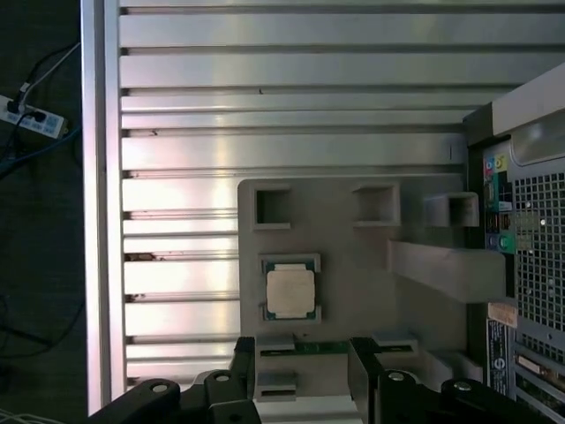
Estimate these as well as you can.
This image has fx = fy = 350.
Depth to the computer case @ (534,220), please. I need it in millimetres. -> Maybe 263 millimetres.
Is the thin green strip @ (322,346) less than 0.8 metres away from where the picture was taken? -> yep
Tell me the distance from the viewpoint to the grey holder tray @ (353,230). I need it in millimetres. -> Around 332 millimetres.
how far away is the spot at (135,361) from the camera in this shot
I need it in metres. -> Roughly 0.334 metres.
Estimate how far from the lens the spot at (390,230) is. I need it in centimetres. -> Depth: 33.3 centimetres.
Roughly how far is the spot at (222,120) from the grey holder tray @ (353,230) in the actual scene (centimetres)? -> Best guess: 16.4 centimetres.
